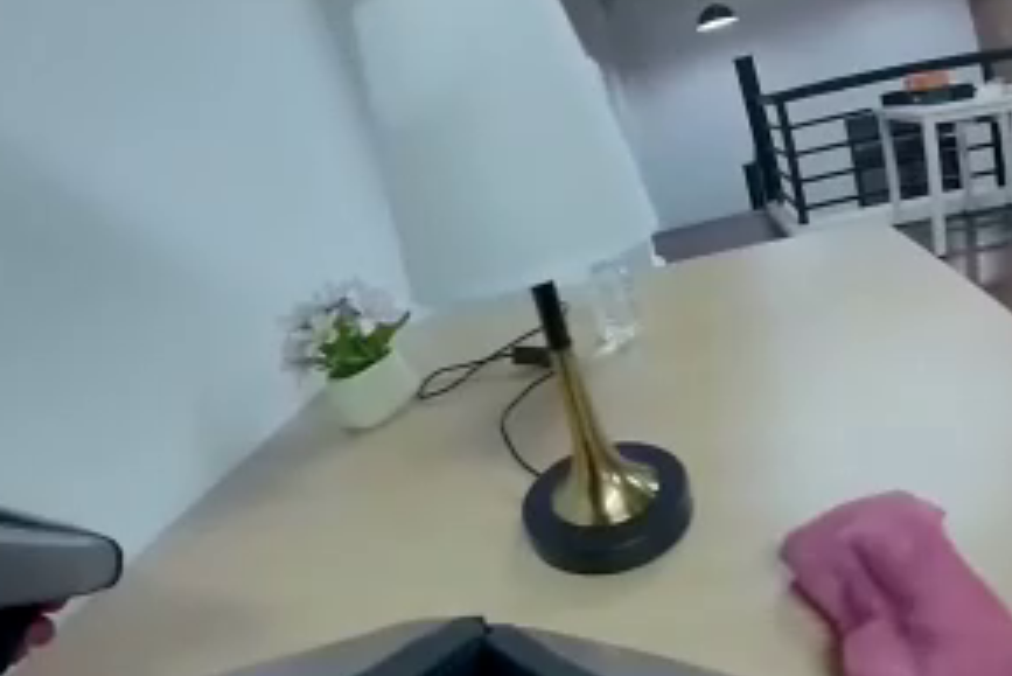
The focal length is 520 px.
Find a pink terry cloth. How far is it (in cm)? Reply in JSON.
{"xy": [940, 653], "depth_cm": 16.5}
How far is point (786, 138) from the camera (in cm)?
296.2
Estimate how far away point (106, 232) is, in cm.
62.9
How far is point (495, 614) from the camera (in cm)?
34.2
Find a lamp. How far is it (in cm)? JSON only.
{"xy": [513, 180], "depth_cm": 24.5}
